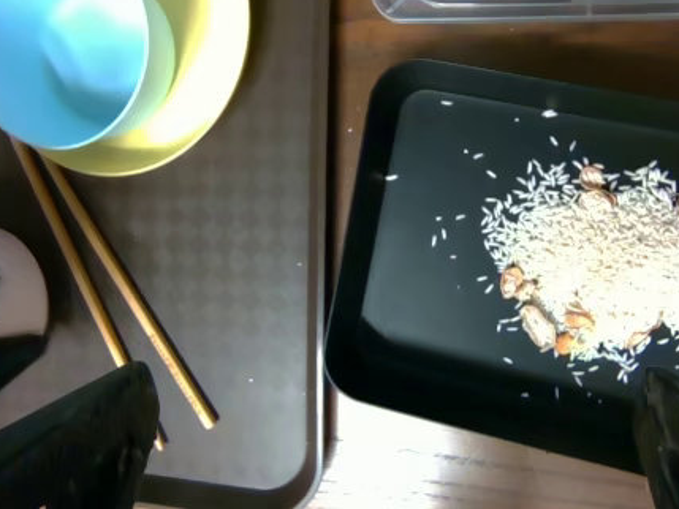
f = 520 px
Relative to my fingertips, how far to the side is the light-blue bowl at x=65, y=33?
The lateral shift required before the jaws line up with the light-blue bowl at x=65, y=33 is 20.9cm to the left.

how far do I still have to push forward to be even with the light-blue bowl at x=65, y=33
Looking down the gripper's axis, the fingertips are behind the light-blue bowl at x=65, y=33 by 27.3cm.

